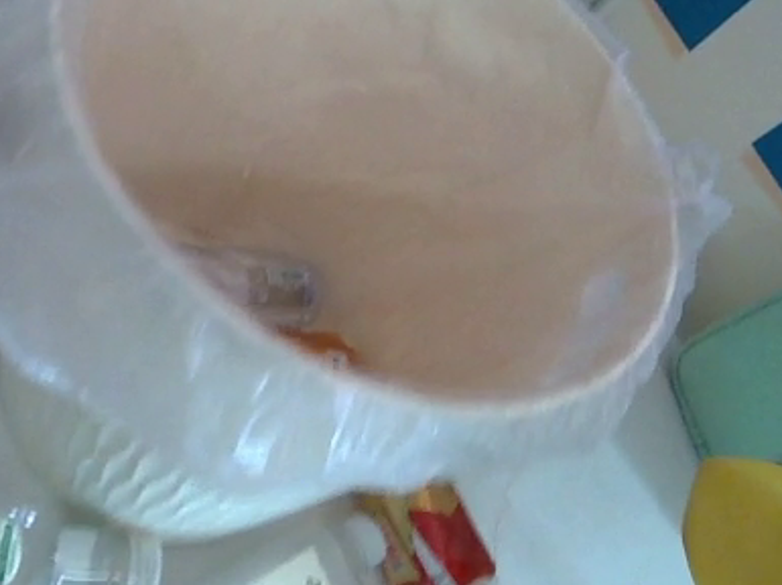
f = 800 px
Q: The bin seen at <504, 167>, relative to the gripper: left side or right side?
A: right
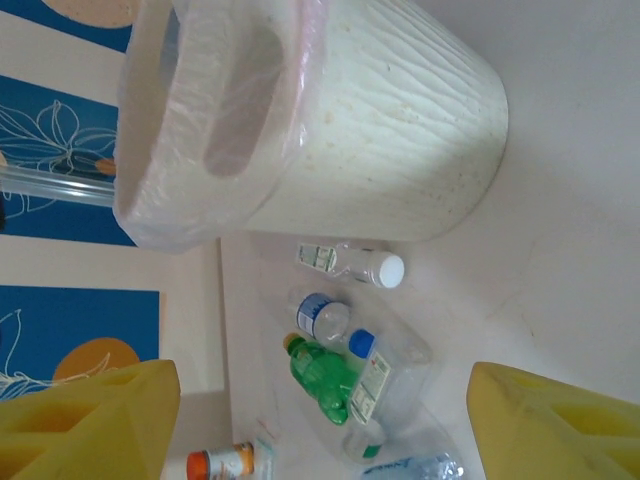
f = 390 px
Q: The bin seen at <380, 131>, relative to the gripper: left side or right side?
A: right
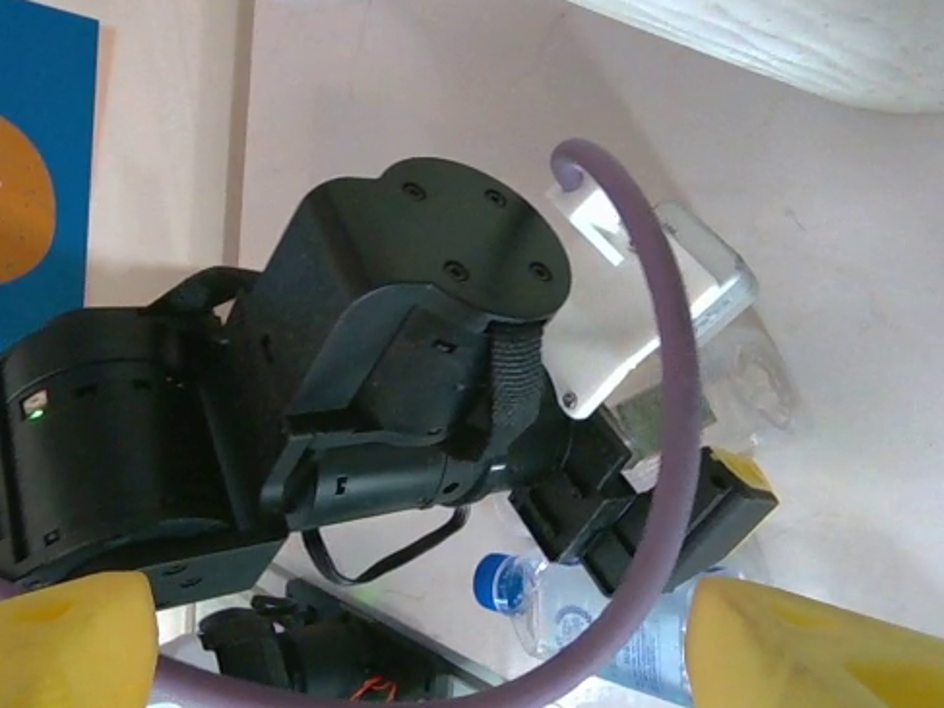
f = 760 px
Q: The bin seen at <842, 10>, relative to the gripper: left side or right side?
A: right
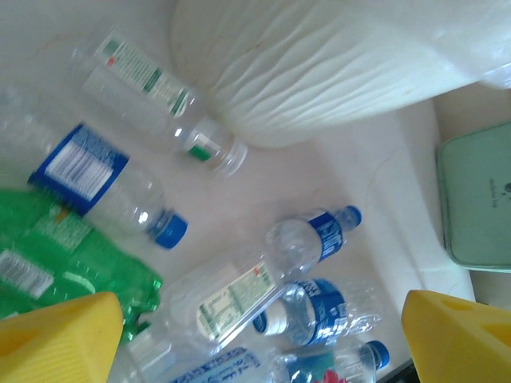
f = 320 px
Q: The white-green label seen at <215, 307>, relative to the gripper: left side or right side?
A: left
